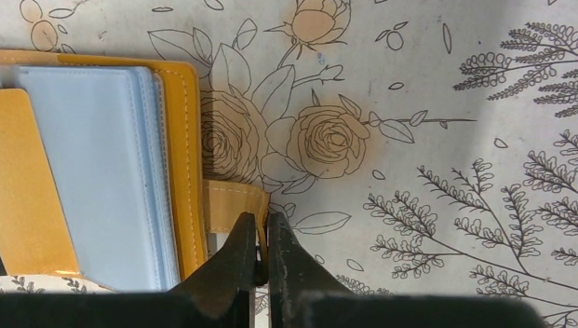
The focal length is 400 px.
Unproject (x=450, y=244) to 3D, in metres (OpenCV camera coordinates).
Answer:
(0.055, 0.028, 0.140)

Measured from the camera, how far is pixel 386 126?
132mm

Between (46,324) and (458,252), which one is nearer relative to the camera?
(46,324)

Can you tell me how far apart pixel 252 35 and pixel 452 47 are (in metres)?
0.061

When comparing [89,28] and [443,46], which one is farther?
[89,28]

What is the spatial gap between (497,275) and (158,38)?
0.467 ft

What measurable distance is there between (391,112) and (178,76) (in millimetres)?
71

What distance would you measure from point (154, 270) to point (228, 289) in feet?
0.289

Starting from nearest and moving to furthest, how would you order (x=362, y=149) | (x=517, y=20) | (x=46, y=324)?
(x=46, y=324), (x=517, y=20), (x=362, y=149)

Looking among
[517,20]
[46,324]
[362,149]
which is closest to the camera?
[46,324]

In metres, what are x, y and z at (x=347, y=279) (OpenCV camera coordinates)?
(0.022, 0.044, 0.153)

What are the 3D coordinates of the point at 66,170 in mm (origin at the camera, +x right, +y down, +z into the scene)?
(-86, 3, 150)

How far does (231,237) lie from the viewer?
0.378ft

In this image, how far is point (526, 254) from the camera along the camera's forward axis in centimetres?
13.5

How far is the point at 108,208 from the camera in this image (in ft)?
0.491

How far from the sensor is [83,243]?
0.534ft

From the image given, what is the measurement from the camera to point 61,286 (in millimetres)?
191

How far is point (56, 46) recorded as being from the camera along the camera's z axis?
148 mm

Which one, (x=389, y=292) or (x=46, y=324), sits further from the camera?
(x=389, y=292)

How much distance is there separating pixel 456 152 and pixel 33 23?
0.159 m

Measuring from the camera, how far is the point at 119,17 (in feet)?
0.458

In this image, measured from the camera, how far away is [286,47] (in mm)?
131
